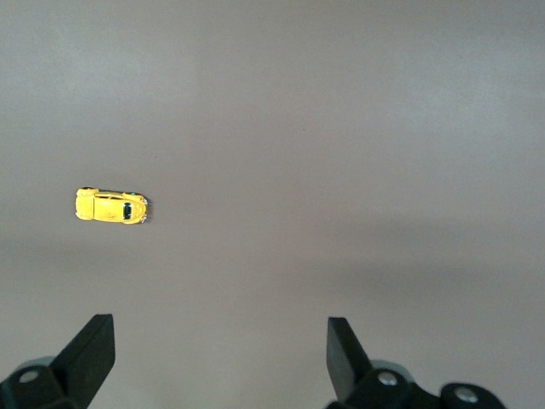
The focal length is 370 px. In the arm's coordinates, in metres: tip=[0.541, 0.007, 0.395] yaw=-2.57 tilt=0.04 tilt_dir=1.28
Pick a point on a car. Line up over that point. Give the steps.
Car: pixel (111, 207)
Where the gripper would land: (245, 195)
Offset right in the picture ~ -0.195 m
Offset up in the picture ~ -0.010 m
Picture right, in the arm's axes = (cos(yaw), sin(yaw)) = (cos(-2.57), sin(-2.57)) = (-0.841, -0.541)
Picture up, in the arm's axes = (-sin(yaw), cos(yaw)) = (0.541, -0.841)
Move = offset right * picture right + offset up * picture up = -0.195 * (-0.841, -0.541) + (-0.010) * (0.541, -0.841) = (0.159, 0.114) m
Target = tip + move = (0.541, 0.007) + (0.159, 0.114) = (0.700, 0.121) m
Distance to move = sqrt(0.159**2 + 0.114**2) = 0.196 m
Lined up already (within 0.02 m)? 0.196 >= 0.02, so no
